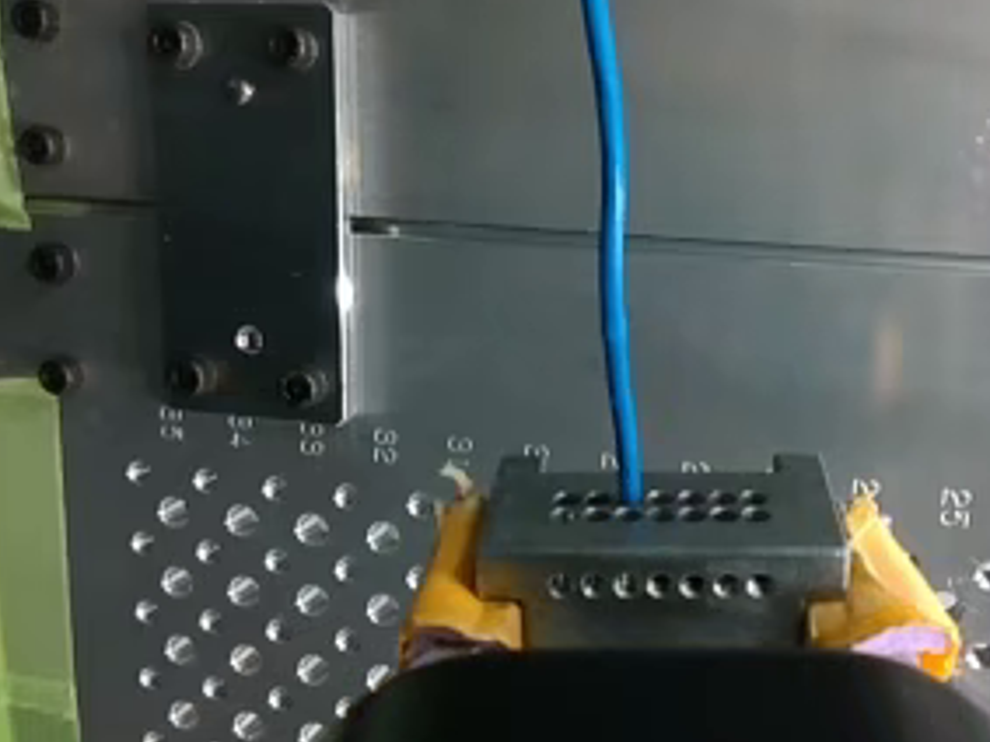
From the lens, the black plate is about 0.26 m away.
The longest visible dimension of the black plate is 0.10 m.
